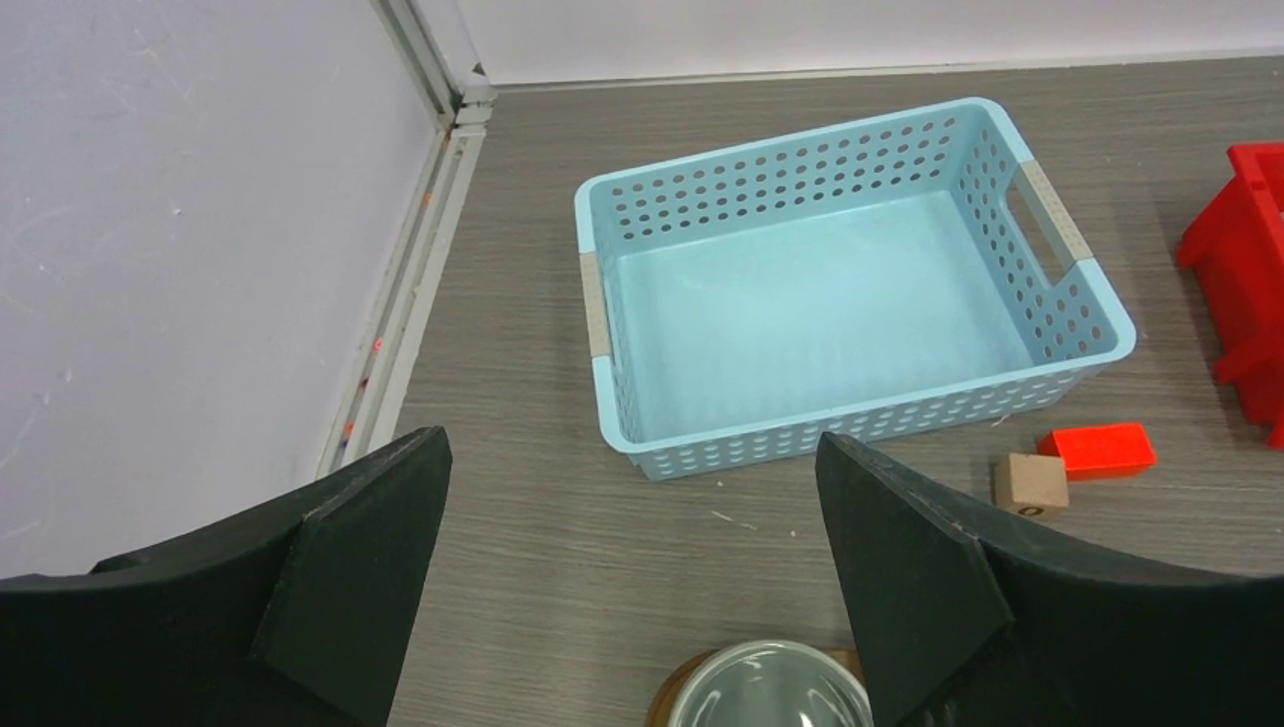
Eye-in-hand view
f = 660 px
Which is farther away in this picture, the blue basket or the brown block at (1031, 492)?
the blue basket
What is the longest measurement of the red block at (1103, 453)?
Around 5.0 centimetres long.
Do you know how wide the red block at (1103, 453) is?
It's about 2.9 centimetres across.
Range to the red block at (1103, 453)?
That's 37.8 centimetres.
